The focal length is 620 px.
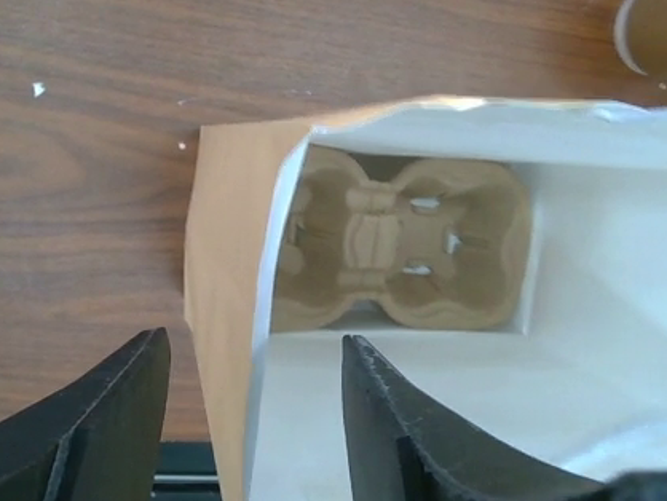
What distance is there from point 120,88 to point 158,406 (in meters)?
0.278

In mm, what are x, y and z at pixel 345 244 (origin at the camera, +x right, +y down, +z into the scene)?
(6, -3, 360)

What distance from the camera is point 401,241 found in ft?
1.374

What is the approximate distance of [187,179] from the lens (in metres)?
0.379

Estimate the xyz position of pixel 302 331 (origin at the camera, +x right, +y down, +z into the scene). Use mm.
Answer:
(-19, 48, 374)

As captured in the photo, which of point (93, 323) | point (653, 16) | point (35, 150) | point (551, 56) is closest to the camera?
point (35, 150)

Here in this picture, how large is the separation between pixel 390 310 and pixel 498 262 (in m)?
0.085

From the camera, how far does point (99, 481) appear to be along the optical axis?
85 mm

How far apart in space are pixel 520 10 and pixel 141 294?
31.1 centimetres

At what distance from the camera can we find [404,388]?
0.108 meters

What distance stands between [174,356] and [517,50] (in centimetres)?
30.6

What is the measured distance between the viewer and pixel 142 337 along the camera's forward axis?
0.443ft

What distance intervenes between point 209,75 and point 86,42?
7.3 centimetres

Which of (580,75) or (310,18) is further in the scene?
(580,75)

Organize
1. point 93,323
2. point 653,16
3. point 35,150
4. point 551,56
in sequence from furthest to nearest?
point 551,56
point 653,16
point 93,323
point 35,150

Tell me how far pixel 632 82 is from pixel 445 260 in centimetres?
18.8

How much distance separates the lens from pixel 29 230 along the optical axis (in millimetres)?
358

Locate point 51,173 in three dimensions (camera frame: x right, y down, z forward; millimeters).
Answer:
(-167, -46, 356)

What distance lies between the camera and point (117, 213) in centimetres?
37.1

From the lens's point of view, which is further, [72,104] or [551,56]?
[551,56]

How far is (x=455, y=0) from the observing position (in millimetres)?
406

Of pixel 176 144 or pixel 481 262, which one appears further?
pixel 481 262

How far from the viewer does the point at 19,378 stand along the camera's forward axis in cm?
37.3
